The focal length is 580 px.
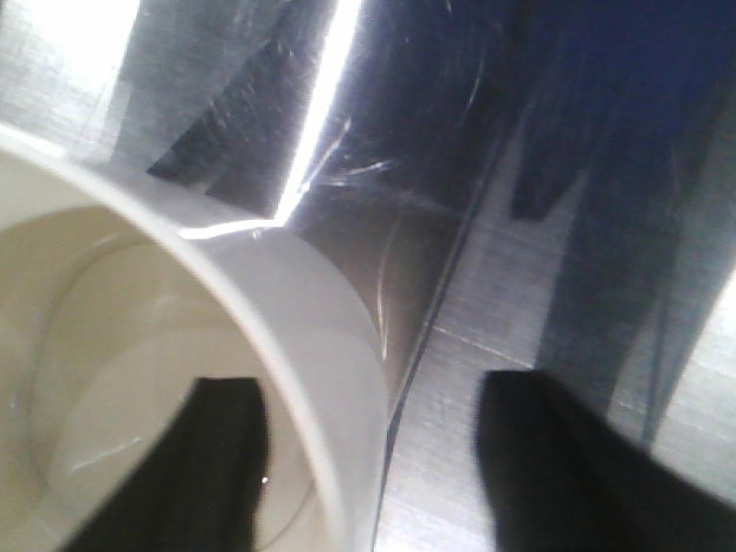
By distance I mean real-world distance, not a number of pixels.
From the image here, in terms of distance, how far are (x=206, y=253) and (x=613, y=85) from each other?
0.12 m

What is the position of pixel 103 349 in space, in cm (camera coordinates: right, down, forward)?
(-7.3, 2.0, 16.3)

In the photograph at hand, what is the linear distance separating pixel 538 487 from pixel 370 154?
0.10 metres

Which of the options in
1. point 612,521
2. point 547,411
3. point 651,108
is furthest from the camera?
point 651,108

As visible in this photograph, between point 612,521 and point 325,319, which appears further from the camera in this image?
point 325,319

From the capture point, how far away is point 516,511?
8.6 cm

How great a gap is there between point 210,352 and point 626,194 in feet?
0.39

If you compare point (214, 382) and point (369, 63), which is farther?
point (369, 63)

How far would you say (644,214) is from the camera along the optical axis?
0.509 feet

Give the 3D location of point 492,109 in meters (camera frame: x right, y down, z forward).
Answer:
(0.033, -0.045, 0.155)

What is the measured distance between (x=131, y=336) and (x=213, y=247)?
0.09m

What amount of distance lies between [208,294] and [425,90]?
0.08 metres

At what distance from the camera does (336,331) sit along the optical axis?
0.342 feet

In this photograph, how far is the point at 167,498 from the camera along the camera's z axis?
76 mm

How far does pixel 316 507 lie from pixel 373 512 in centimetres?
2.4

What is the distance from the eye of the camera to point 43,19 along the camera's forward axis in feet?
0.55

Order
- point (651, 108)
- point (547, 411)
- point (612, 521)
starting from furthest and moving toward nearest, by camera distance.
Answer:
point (651, 108)
point (547, 411)
point (612, 521)

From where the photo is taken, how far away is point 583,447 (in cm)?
8.4

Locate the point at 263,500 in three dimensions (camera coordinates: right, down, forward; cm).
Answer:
(-2.8, 5.9, 15.7)

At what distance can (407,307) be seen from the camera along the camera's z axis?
16.4cm

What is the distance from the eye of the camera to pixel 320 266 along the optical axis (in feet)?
0.50

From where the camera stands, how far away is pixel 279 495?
6.24 inches
